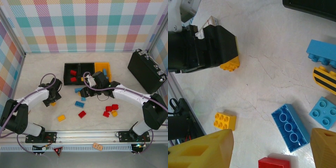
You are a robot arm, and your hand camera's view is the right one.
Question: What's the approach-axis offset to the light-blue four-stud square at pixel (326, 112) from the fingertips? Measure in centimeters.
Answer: 7.7 centimeters

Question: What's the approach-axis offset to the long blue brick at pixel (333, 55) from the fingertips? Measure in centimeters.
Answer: 10.3 centimeters

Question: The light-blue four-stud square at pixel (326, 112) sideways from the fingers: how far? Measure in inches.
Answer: 2.9 inches to the right

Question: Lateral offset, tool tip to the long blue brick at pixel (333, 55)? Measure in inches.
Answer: 3.1 inches to the right

